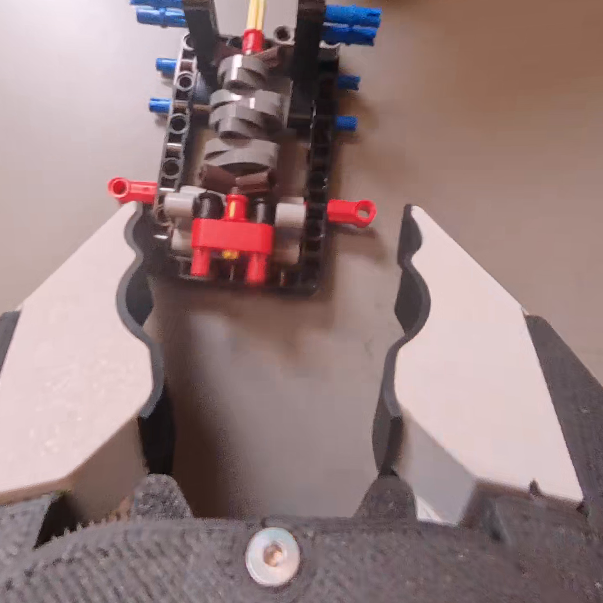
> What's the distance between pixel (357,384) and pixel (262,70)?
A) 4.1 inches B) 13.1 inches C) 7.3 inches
A)
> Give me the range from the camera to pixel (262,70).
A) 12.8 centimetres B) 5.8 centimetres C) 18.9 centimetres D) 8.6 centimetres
A)
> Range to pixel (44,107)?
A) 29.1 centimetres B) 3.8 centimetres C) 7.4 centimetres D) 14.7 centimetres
D)
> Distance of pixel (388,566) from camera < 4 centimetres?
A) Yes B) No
B)
